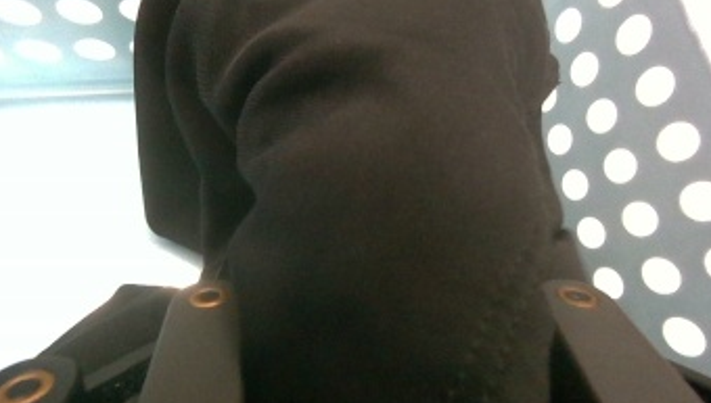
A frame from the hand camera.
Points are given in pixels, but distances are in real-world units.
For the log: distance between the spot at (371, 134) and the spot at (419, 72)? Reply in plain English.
The distance from the spot at (371, 134) to the spot at (419, 72) is 14 mm.

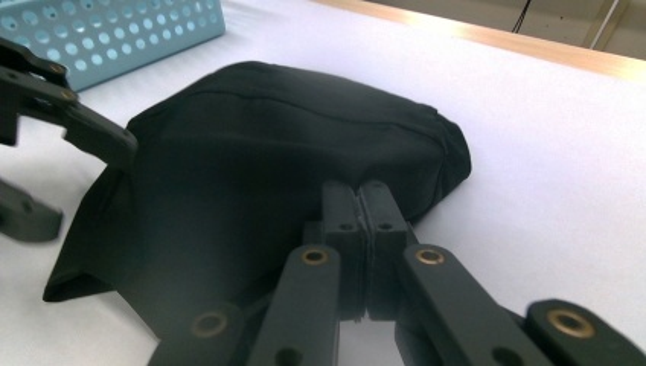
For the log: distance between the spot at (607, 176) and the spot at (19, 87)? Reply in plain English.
The distance from the spot at (607, 176) to the spot at (19, 87) is 331 mm.

